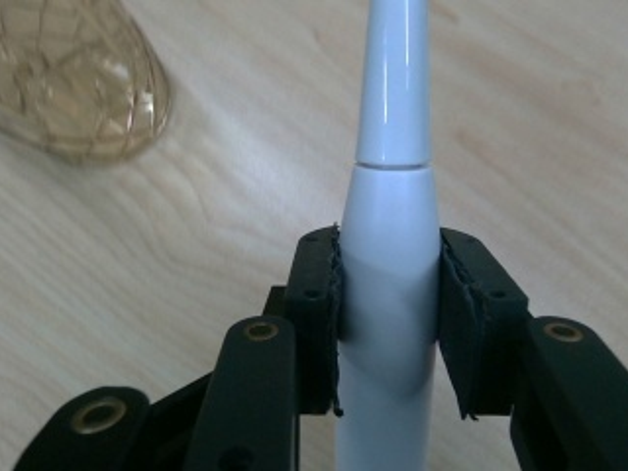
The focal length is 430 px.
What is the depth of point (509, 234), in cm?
20.3
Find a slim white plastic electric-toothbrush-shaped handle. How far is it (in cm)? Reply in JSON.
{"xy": [391, 242], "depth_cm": 8.5}
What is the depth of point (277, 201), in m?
0.207
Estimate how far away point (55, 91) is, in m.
0.195
